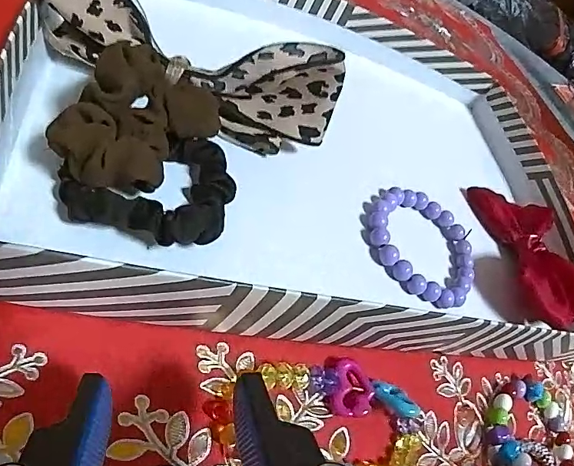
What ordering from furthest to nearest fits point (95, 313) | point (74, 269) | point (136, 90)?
point (136, 90) → point (95, 313) → point (74, 269)

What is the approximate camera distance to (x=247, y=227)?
18.7cm

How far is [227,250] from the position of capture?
0.577 ft

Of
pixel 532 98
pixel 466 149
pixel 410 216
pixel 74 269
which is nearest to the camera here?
pixel 74 269

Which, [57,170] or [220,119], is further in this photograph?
[220,119]

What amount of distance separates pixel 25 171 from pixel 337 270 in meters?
0.13

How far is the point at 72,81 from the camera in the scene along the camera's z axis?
0.622ft

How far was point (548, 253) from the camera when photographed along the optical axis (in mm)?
255

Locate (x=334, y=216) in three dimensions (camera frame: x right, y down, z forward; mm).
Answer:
(22, -8, 215)

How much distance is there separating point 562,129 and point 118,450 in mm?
575

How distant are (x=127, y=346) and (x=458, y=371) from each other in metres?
0.15

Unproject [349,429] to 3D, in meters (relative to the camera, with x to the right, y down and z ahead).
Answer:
(0.025, 0.070, 0.161)

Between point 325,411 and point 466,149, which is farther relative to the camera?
point 466,149

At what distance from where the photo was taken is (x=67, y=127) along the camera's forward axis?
143mm

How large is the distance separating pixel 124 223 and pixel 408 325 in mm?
104

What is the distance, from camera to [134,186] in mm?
156

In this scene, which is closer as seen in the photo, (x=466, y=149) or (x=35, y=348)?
(x=35, y=348)

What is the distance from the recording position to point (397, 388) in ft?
0.57

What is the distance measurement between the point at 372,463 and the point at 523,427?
4.22 inches

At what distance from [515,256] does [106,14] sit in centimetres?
26.7

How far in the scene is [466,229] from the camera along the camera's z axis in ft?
0.87

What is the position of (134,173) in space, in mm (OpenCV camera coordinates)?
(-50, -20, 150)

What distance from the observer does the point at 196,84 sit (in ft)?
0.64
